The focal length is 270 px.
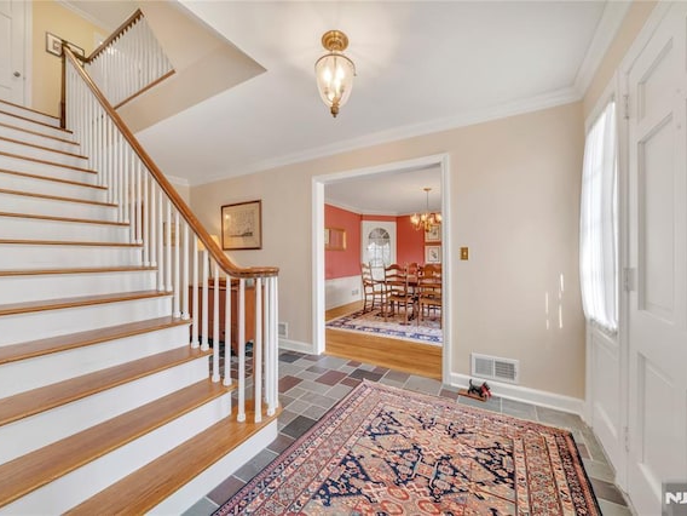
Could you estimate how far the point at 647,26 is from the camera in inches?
42.6

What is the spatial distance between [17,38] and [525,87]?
555cm

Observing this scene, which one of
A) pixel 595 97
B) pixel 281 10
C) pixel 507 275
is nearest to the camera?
pixel 281 10

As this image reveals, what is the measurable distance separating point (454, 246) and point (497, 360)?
1.06m

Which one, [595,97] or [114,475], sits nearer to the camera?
[114,475]

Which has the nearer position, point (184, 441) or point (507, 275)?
point (184, 441)

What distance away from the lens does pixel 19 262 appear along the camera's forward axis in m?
1.77

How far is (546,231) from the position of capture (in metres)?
2.11

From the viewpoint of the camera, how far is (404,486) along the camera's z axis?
1399 millimetres

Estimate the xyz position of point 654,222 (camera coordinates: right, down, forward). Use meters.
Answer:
(1.28, -0.15, 1.05)

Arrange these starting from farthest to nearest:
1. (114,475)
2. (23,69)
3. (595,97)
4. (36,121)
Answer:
(23,69) > (36,121) > (595,97) > (114,475)

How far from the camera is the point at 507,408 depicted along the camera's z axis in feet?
6.83

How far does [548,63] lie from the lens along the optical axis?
1.77m

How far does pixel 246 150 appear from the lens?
338 centimetres

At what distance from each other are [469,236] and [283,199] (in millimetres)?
2346

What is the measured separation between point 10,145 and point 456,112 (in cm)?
389

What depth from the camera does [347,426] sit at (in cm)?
190

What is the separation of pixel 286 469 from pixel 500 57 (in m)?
2.87

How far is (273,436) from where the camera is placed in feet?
5.85

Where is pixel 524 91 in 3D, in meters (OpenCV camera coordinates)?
(1.44, -1.31, 2.07)

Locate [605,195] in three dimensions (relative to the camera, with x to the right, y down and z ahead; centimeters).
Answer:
(145, -34, 142)

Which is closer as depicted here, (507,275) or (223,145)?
(507,275)

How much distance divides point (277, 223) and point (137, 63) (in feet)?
7.55
